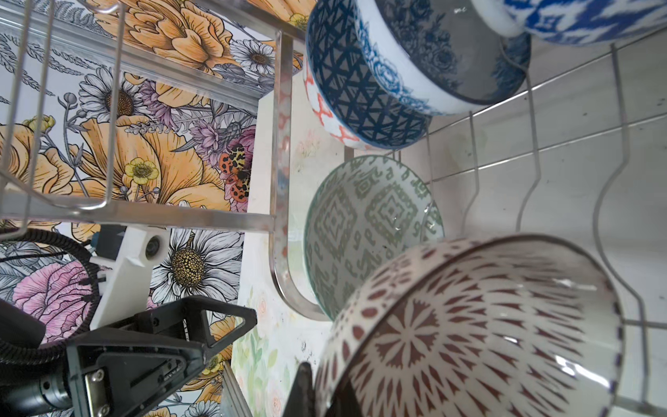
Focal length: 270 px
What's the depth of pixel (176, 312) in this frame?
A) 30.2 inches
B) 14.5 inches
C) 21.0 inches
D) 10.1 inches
D) 10.1 inches
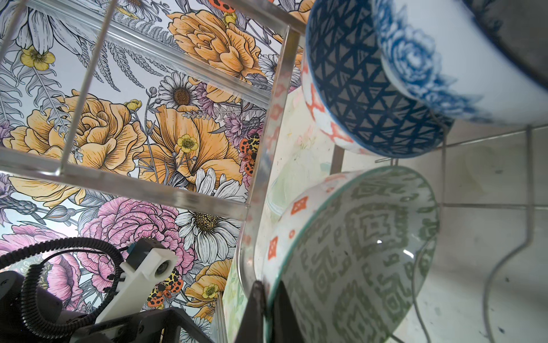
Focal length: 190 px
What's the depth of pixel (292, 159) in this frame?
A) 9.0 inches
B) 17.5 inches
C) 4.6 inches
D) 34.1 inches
B) 17.5 inches
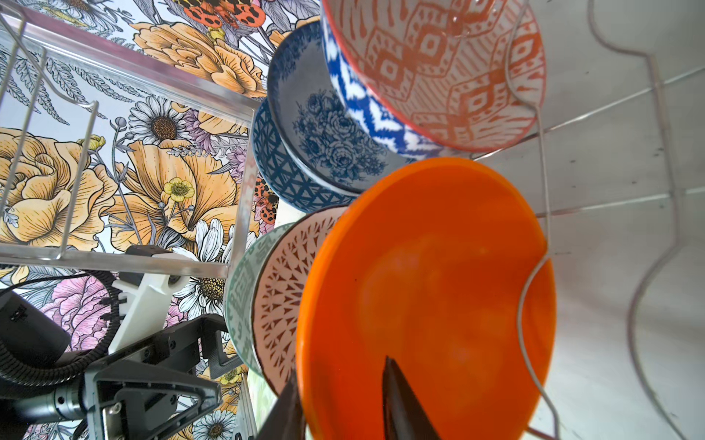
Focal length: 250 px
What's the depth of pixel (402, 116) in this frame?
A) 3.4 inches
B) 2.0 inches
A) 3.4 inches
